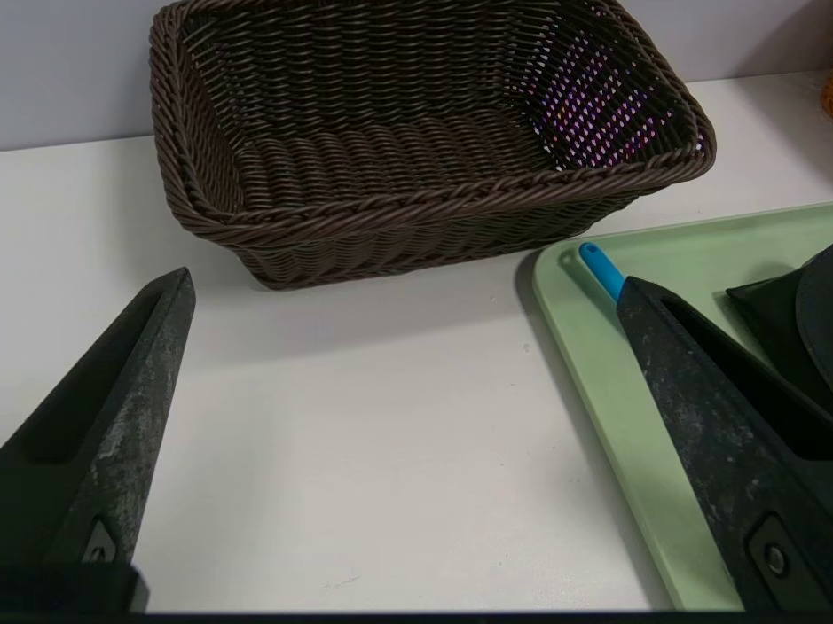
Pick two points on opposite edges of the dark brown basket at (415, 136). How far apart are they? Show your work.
True size ≈ 29.7 cm
Opposite edges: (157, 154), (680, 79)
Apparent size = sqrt((680 - 157)^2 + (154 - 79)^2) = 528 px
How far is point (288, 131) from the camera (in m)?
0.429
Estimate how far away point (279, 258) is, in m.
0.313
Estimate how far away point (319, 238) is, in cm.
26.9
